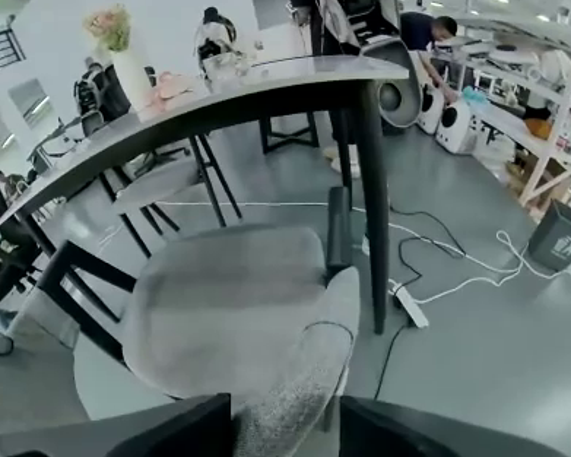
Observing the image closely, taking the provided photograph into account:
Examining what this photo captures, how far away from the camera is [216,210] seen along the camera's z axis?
3.134 ft

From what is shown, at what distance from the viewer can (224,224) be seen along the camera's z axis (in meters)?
0.974

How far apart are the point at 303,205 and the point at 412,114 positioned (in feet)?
2.599

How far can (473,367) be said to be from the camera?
0.497 m

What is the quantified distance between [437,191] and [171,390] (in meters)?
1.552

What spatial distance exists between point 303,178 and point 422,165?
869 mm

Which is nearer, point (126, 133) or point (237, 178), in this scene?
point (126, 133)

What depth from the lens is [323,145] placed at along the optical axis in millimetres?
1897

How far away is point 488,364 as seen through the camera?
0.488 m

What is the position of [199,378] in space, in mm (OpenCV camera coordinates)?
(-136, 222, 270)

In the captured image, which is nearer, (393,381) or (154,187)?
(393,381)

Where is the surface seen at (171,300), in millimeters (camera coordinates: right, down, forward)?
(-223, 129, 383)

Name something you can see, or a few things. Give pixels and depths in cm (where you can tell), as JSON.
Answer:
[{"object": "power strip", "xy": [415, 308], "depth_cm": 67.8}, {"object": "bin", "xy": [555, 238]}, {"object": "seat", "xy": [227, 300], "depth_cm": 36.1}, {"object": "table leg", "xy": [368, 206]}]

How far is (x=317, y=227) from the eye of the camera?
1.131 metres

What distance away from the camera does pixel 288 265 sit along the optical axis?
0.393 meters

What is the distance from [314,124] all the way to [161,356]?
6.193ft

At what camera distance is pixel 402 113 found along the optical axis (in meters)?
1.120

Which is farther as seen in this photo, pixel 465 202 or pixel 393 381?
pixel 465 202
